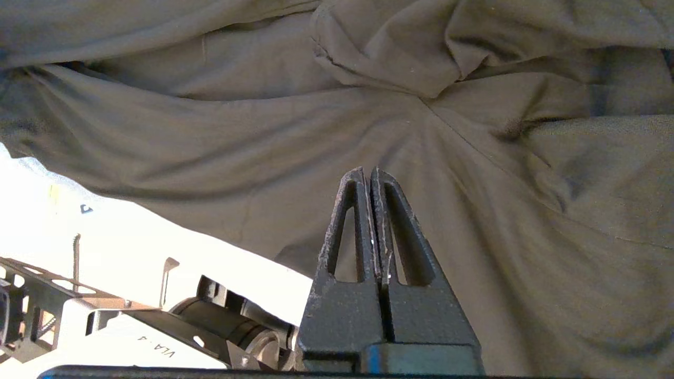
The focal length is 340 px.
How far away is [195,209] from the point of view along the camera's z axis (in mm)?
299

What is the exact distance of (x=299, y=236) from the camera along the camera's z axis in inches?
10.39

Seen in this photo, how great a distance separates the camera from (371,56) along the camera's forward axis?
0.643ft

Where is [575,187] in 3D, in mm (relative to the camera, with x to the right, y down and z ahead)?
(128, -2, 185)

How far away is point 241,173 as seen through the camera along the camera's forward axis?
0.275m

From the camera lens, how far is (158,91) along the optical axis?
0.307 m

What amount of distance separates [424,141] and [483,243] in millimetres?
71

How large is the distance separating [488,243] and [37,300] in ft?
2.229

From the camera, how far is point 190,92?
0.961ft

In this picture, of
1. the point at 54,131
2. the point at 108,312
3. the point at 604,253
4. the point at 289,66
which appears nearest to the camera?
the point at 604,253

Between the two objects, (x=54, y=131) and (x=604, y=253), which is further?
(x=54, y=131)

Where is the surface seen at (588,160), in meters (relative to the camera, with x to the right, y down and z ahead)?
(0.133, -0.017, 0.182)

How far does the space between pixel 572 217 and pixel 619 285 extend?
4.2 centimetres

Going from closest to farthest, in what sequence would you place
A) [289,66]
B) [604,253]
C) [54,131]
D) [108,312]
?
[604,253] → [289,66] → [54,131] → [108,312]

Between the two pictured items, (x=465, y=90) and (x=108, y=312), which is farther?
(x=108, y=312)

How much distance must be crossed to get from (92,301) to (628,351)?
2.119 feet

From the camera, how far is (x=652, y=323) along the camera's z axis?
17.7 centimetres

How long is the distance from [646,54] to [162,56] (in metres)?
0.346

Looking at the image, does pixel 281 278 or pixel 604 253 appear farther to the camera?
pixel 281 278

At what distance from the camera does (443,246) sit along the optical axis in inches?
8.18

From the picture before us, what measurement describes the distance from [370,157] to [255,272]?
0.159 metres

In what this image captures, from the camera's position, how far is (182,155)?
29.7cm

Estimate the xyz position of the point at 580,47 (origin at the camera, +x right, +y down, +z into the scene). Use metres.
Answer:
(0.127, -0.076, 0.179)
